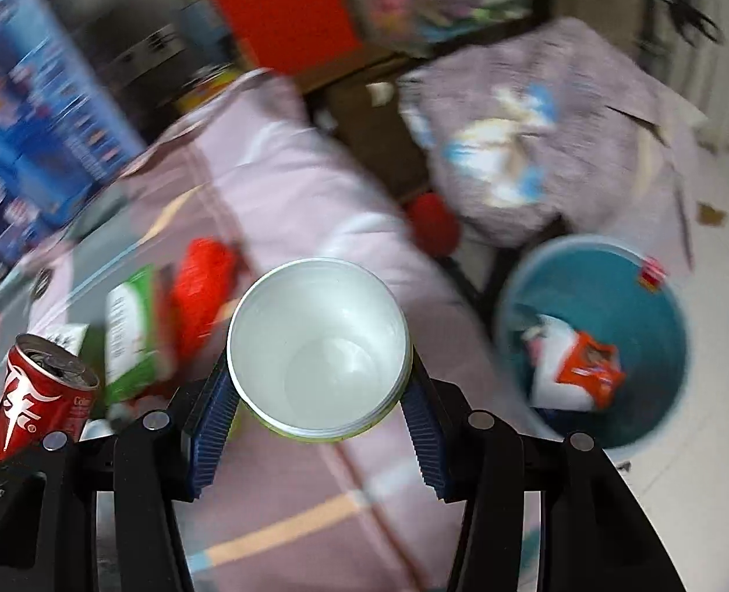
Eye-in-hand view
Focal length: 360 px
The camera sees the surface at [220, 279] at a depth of 32.0 cm.
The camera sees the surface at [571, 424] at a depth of 42.3 cm.
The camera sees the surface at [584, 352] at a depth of 41.3 cm.
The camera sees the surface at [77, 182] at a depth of 43.2 cm.
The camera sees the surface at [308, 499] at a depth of 22.5 cm.
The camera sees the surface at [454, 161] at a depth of 40.3 cm.
